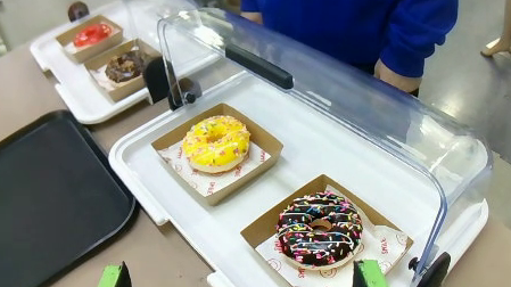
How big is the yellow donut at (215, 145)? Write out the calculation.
Actual span ≈ 8.8 cm
Edge pixels: (188, 159), (246, 130)
Apparent span = √((246 − 188)² + (159 − 130)²) = 65 px
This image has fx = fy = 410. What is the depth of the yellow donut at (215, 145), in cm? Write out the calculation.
Distance = focal length × actual span / apparent span = 410 × 8.8 / 65 = 55.5 cm
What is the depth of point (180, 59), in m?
0.625
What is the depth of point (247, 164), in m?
0.554
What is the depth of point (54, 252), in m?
0.479
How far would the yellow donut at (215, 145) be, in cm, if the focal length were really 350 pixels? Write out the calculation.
Distance = focal length × actual span / apparent span = 350 × 8.8 / 65 = 47.4 cm
